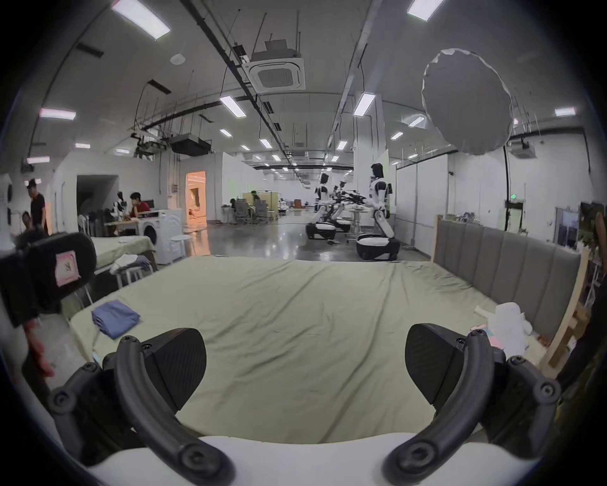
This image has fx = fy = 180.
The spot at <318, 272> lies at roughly 106.3 cm from the camera.
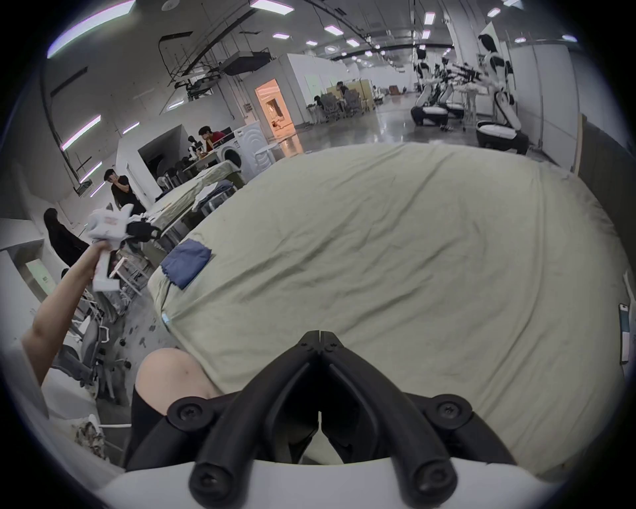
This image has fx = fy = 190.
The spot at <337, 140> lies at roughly 342.4 cm from the camera.
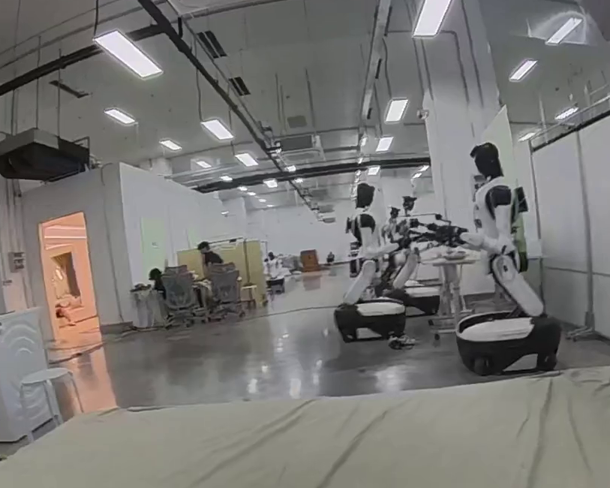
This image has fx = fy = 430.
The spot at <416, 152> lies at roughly 906.7 cm from the camera.
